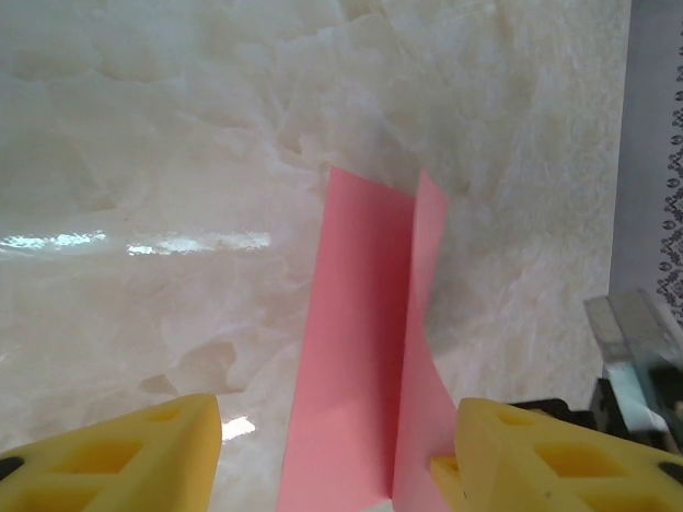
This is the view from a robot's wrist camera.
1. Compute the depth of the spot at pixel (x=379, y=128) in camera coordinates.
23.8 cm
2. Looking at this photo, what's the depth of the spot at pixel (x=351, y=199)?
22.8 cm
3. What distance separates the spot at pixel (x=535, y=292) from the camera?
41.2 cm
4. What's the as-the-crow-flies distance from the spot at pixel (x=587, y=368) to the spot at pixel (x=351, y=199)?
47.9 cm
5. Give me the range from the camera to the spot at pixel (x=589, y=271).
52.4 cm
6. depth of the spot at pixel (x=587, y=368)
55.0 cm
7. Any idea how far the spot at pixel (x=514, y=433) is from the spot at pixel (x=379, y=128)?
19.4 cm
